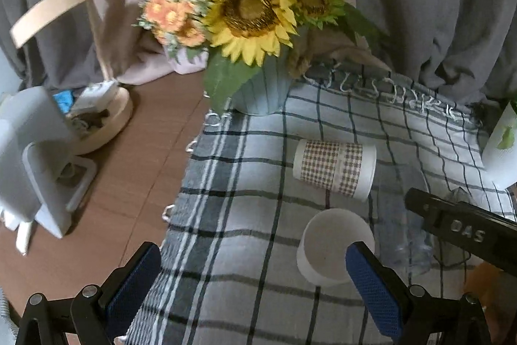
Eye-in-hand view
the checked paper cup at (335, 167) grasp width:
6 cm
the plain white cup at (333, 246) depth from viewpoint:
18 cm
deeper of the checked paper cup at (335, 167) and the plaid cloth at (241, 316):
the checked paper cup
the round tray at (111, 119) camera distance:
34 cm
